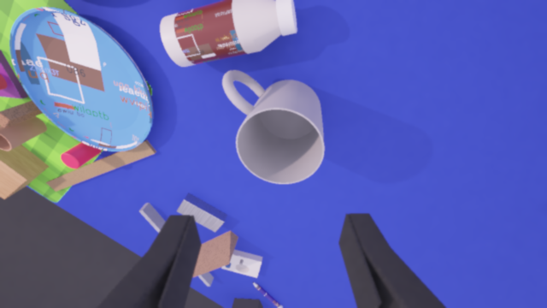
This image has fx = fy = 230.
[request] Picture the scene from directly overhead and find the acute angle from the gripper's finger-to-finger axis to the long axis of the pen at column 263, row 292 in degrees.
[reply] ~56 degrees.
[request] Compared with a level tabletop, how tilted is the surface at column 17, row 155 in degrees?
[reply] ~90 degrees.
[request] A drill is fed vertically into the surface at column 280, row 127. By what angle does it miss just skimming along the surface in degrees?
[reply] ~90 degrees.
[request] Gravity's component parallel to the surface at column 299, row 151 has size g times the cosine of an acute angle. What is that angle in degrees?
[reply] ~1 degree.
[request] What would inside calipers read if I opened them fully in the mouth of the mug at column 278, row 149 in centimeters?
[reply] ~7.9 cm.
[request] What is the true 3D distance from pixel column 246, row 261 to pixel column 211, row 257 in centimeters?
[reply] ~7.2 cm.
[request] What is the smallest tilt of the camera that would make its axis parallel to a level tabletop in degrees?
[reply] ~55 degrees.
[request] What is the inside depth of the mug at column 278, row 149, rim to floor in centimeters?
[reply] ~8.7 cm.
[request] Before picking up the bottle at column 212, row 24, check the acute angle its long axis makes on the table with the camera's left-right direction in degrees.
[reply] ~12 degrees.
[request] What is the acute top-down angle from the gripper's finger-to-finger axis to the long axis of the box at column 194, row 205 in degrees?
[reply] ~34 degrees.
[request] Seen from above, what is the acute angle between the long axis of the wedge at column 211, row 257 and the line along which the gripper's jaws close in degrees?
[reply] ~40 degrees.
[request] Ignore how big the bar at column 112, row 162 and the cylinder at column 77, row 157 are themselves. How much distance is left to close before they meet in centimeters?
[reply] ~0.9 cm.
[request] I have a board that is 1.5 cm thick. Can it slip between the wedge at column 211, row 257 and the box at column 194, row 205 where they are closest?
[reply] Yes.
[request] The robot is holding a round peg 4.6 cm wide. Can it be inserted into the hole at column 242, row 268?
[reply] No.
